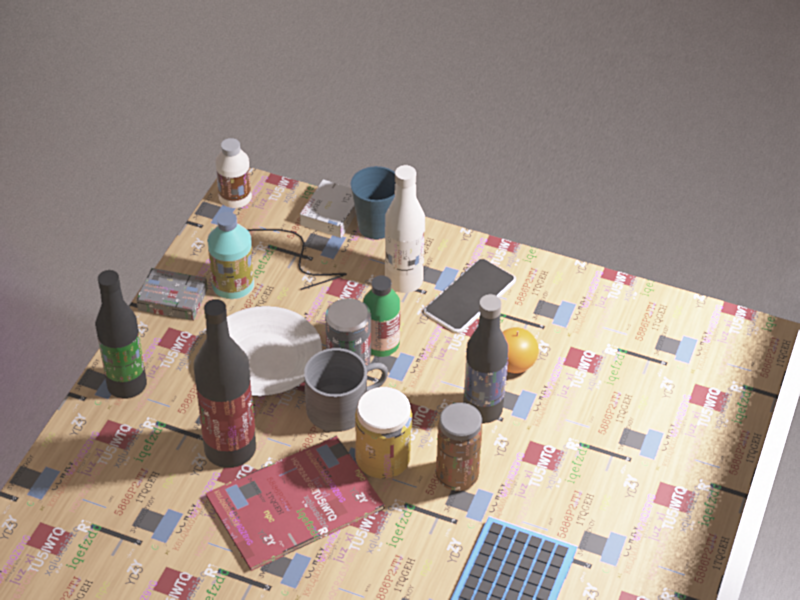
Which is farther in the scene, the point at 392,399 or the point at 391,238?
the point at 391,238

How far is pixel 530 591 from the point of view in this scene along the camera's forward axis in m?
2.184

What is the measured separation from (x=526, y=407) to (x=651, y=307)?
28.9cm

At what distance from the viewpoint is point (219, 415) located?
2.249 m

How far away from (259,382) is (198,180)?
52.76 inches

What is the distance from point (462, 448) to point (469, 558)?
0.491 feet

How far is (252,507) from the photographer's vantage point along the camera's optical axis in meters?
2.281

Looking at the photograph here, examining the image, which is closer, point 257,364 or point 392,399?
point 392,399

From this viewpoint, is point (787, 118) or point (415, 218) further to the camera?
point (787, 118)

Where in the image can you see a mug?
(337, 387)

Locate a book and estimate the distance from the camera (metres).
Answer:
(294, 502), 2.287 metres

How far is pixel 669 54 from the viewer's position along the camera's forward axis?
4.019m

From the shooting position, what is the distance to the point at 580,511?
7.523 ft

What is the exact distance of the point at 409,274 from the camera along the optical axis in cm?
254.3

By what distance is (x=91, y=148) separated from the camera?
148.29 inches

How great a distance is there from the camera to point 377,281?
7.888ft

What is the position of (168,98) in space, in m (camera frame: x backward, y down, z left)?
(-3.889, -0.480, 0.552)

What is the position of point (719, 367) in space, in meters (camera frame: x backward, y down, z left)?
(-2.475, 0.102, -0.484)

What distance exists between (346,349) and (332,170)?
1388 millimetres
